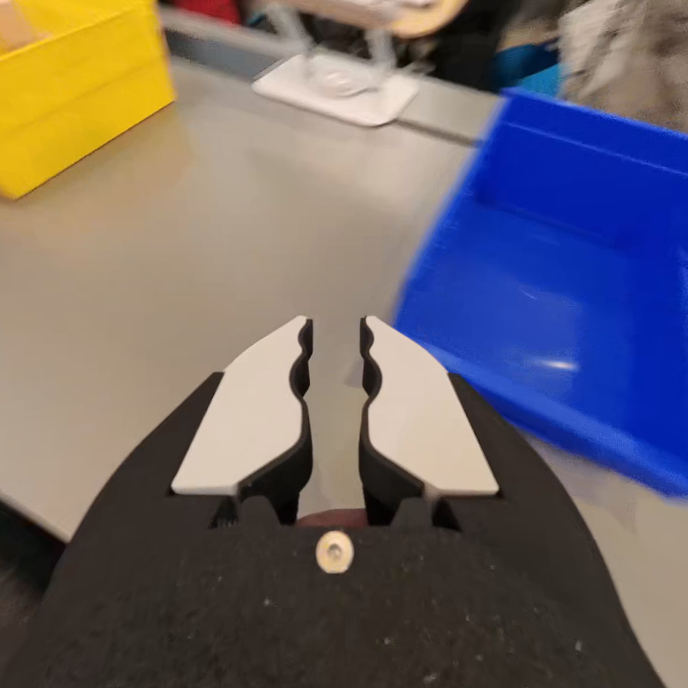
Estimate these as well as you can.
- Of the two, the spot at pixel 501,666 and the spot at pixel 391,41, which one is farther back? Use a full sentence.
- From the camera's viewpoint, the farther of the spot at pixel 501,666 and the spot at pixel 391,41 is the spot at pixel 391,41.
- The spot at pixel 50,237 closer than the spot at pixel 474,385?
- No.
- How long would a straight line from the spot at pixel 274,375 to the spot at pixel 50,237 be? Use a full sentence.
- Measured in 3D, the distance from the spot at pixel 274,375 to the spot at pixel 50,237 is 14.3 inches.
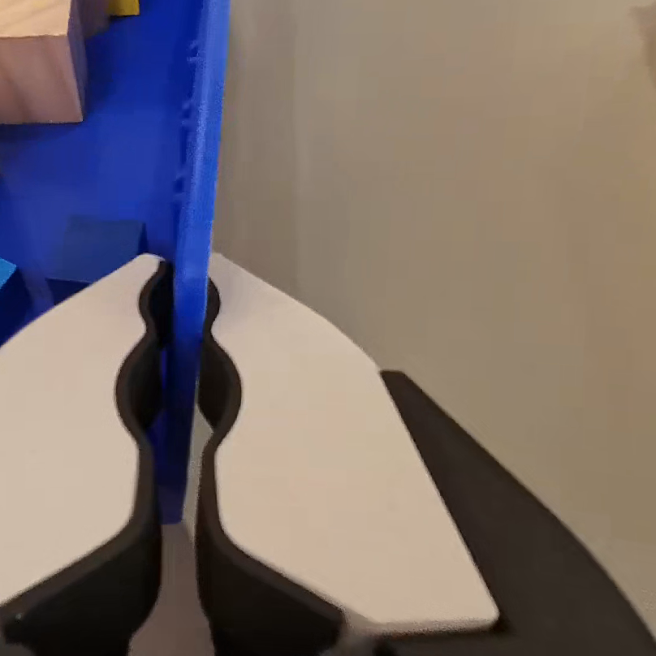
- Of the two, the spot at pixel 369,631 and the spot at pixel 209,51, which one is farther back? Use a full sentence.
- From the camera's viewpoint, the farther of the spot at pixel 369,631 and the spot at pixel 209,51 is the spot at pixel 209,51.
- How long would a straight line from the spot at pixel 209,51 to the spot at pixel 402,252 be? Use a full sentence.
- Measured in 3D, the distance from the spot at pixel 209,51 to the spot at pixel 402,252 is 4.7 inches.
